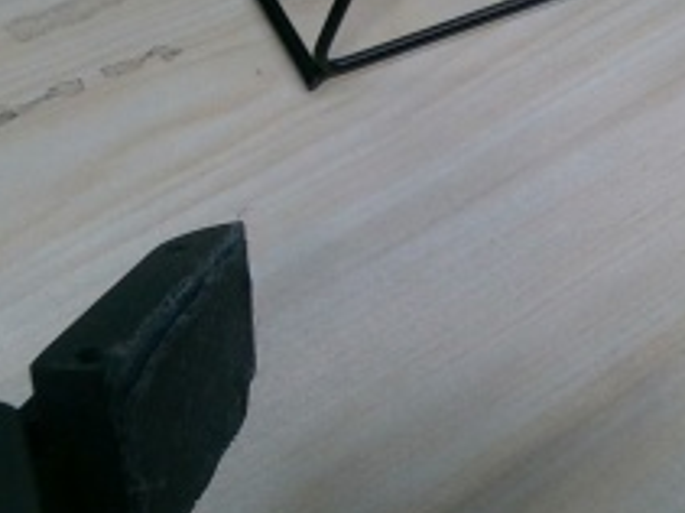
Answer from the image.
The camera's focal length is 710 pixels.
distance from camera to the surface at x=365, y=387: 13.7 centimeters.
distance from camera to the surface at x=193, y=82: 17.3 centimeters.
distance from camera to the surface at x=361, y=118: 16.6 centimeters.
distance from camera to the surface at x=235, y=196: 15.8 centimeters.
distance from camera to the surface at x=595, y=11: 17.9 centimeters.
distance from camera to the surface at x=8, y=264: 15.3 centimeters.
